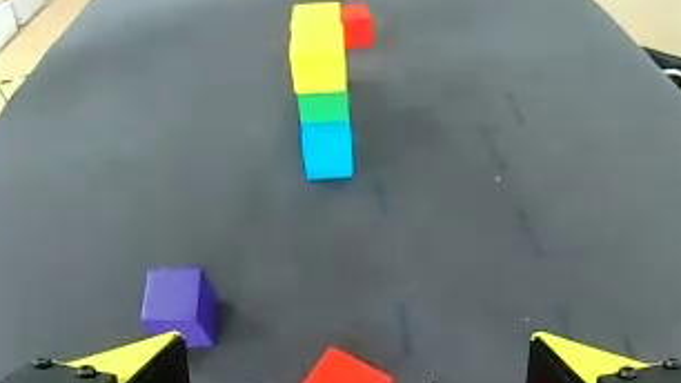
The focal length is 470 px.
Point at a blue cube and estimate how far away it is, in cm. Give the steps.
Pixel: (328, 156)
Opposite edges: (327, 123), (327, 179)
Apparent size = 179 − 123 = 56 px
True size ≈ 3.6 cm
Distance = focal length × true size ÷ apparent size = 470 × 3.6 ÷ 56 = 30.2 cm
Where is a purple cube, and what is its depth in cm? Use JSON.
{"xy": [179, 301], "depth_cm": 20.2}
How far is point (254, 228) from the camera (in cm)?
27.3
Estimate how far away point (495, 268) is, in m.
0.250
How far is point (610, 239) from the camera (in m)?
0.259
